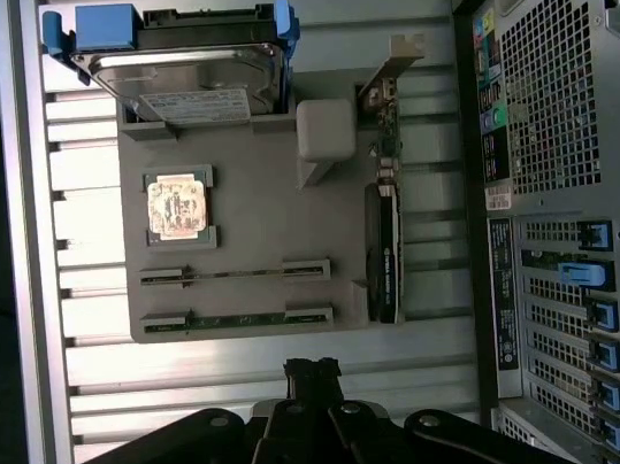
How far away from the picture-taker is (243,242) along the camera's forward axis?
13.98 inches

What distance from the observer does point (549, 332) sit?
1.054 feet

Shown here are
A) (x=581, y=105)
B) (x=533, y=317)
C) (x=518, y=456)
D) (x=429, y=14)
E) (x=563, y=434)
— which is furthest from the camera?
(x=429, y=14)

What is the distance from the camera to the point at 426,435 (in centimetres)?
9.6

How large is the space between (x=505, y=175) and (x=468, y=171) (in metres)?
0.038

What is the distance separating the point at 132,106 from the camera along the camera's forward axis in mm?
282

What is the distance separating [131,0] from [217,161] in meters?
0.151

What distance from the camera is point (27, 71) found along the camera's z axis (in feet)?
1.155

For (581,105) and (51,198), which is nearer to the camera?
(581,105)

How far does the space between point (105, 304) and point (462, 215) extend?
298 mm

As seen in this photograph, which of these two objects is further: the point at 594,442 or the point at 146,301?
the point at 146,301

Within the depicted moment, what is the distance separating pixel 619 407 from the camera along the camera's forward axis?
0.230m

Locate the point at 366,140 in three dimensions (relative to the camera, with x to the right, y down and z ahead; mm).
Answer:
(45, -73, 363)

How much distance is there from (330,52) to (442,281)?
20.7 cm

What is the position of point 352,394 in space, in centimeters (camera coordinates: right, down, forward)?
(3.4, 13.1, 36.5)

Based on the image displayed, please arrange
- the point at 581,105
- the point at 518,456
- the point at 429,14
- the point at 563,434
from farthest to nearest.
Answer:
1. the point at 429,14
2. the point at 563,434
3. the point at 581,105
4. the point at 518,456

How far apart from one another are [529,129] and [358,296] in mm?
163

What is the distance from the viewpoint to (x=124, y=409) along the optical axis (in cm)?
35.6

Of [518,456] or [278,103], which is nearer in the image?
[518,456]

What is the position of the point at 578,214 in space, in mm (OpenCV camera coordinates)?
(148, -10, 256)

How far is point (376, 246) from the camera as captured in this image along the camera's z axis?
299mm

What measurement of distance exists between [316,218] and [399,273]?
0.303 feet

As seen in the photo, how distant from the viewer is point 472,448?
0.296 ft
